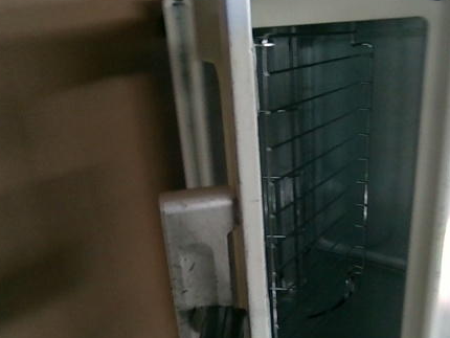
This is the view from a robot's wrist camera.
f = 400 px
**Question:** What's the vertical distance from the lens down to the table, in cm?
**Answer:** The camera is at 23.3 cm.

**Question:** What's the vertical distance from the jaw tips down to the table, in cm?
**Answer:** The drop is 15.0 cm.

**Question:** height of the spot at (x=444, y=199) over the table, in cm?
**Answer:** Its height is 20.4 cm.

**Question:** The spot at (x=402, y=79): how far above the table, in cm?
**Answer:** Its height is 12.2 cm.

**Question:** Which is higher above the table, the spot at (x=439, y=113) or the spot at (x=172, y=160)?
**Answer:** It's the spot at (x=439, y=113).

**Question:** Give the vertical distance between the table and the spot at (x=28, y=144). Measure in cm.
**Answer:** It's 0.0 cm up.

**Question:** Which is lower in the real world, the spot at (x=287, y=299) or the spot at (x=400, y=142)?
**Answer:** The spot at (x=287, y=299) is lower.

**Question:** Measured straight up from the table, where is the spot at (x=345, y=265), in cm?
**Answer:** It's 7.9 cm up.

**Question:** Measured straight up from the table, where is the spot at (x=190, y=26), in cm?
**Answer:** Its height is 4.7 cm.

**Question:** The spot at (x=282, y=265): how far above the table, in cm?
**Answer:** Its height is 4.5 cm.

